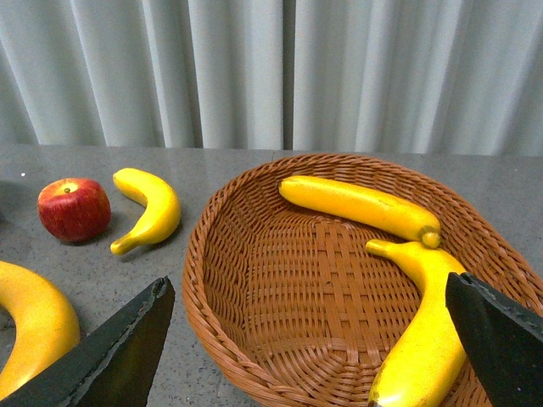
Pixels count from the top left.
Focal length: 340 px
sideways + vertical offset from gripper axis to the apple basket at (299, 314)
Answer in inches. right 0.6 inches; down 5.8 inches
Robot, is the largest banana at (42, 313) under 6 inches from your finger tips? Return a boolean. false
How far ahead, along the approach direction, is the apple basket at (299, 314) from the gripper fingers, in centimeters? 12.2 centimeters
